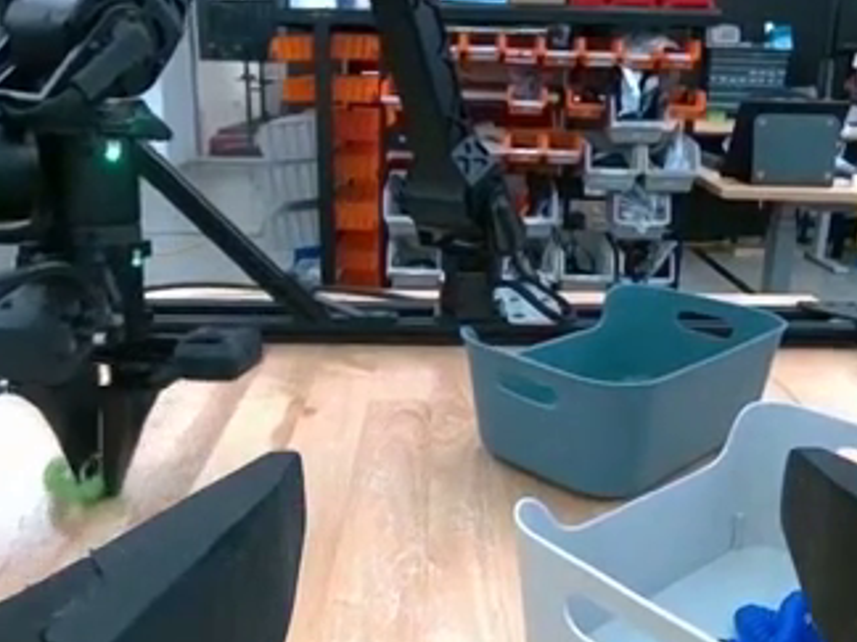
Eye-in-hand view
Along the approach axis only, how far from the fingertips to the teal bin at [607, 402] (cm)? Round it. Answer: 33 cm
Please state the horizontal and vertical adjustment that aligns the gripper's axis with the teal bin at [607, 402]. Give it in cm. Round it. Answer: Right 7 cm, down 14 cm
